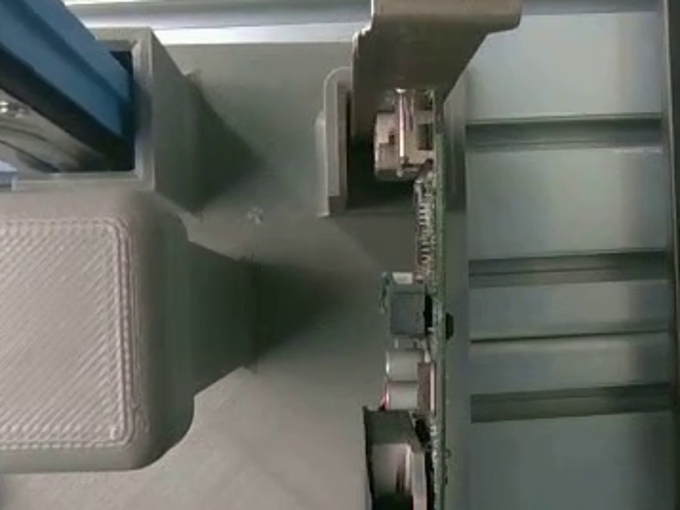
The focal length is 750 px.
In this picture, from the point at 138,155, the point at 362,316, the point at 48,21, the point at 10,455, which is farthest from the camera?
the point at 362,316

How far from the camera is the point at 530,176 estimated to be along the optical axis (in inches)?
8.71

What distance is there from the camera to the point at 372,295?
0.216m

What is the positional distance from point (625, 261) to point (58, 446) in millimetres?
185

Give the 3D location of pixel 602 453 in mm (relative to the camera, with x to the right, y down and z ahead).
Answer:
(78, 59, 215)

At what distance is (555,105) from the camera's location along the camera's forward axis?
0.730 feet

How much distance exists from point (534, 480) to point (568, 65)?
0.403 ft

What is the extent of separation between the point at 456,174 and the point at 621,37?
6.5 centimetres

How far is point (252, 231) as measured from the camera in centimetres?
21.7

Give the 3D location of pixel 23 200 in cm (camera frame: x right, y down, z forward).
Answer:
(-3.1, -0.5, 7.6)

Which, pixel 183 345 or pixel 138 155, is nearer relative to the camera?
pixel 183 345

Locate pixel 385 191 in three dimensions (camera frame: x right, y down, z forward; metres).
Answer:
(0.013, -0.017, 0.206)

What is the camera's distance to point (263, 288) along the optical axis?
216 millimetres

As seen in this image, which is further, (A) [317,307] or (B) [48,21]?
(A) [317,307]

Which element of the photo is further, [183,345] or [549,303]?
[549,303]

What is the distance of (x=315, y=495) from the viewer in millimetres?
212

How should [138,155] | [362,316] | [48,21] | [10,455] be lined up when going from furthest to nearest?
[362,316], [138,155], [48,21], [10,455]

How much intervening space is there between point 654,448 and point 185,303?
0.177m

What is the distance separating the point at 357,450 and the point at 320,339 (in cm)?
3.4

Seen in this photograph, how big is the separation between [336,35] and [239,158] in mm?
46

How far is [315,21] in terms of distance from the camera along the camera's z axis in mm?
225

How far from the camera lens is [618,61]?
0.731 ft

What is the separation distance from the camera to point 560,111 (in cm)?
22.2
